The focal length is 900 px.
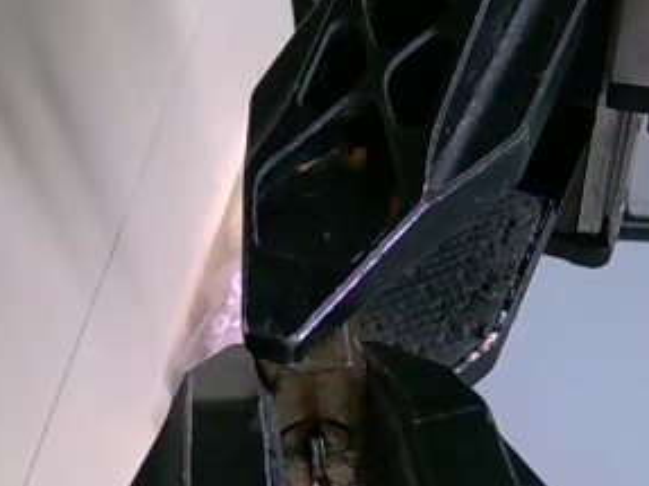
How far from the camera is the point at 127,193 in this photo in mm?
399

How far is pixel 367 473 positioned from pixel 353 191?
0.027 meters

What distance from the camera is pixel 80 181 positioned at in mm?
353

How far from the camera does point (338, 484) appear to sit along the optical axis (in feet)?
0.289

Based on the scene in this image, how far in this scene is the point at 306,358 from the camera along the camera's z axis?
87 mm

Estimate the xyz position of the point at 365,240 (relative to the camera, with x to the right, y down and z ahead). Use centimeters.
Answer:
(0.4, 0.0, 8.8)

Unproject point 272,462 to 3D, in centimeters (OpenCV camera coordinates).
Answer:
(-0.4, 1.8, 7.3)

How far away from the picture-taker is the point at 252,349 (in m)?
0.087

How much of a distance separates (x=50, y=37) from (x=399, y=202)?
273 mm

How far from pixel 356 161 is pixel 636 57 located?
5.4cm

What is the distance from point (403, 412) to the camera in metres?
0.078

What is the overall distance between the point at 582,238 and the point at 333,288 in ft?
0.261

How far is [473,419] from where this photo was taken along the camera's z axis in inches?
3.08

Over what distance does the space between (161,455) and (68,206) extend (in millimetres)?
285

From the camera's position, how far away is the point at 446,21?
0.095 m

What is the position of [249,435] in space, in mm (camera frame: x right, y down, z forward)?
(-6, 17, 76)

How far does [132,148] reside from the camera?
406mm
